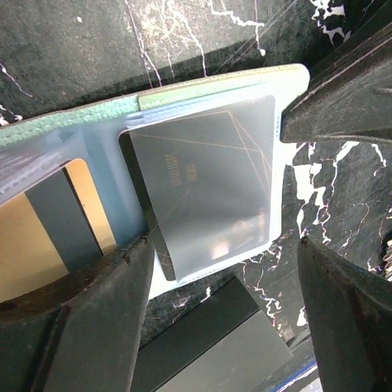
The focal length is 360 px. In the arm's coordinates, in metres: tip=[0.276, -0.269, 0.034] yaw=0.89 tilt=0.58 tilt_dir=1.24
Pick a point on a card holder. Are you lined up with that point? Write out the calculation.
Card holder: pixel (217, 82)
Where the gripper would land: (213, 226)
Gap right in the picture ≈ 0.003 m
Gap up in the picture ≈ 0.064 m
Picture right, in the arm's axes = (cos(yaw), sin(yaw)) = (cos(0.89), sin(0.89)) = (0.629, 0.777)
Picture up, in the arm's axes = (-sin(yaw), cos(yaw)) = (-0.777, 0.629)
Move = gap right * picture right + gap up * picture up = 0.003 * (0.629, 0.777) + 0.064 * (-0.777, 0.629) = (-0.048, 0.043) m
New position = tip + move = (0.276, -0.269) + (-0.048, 0.043) = (0.228, -0.226) m
Distance to move = sqrt((-0.048)^2 + 0.043^2) = 0.064 m
Lined up (within 0.02 m)? 0.064 >= 0.02, so no
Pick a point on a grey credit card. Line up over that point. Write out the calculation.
Grey credit card: pixel (204, 189)
Where the gripper would land: (213, 226)
Gap right in the picture ≈ -0.003 m
Gap up in the picture ≈ 0.021 m
Picture right, in the arm's axes = (cos(yaw), sin(yaw)) = (cos(0.89), sin(0.89)) = (0.629, 0.777)
Picture up, in the arm's axes = (-sin(yaw), cos(yaw)) = (-0.777, 0.629)
Move = gap right * picture right + gap up * picture up = -0.003 * (0.629, 0.777) + 0.021 * (-0.777, 0.629) = (-0.018, 0.011) m
New position = tip + move = (0.276, -0.269) + (-0.018, 0.011) = (0.258, -0.258) m
Distance to move = sqrt((-0.018)^2 + 0.011^2) = 0.021 m
Already lined up (within 0.02 m)? 0.021 >= 0.02, so no
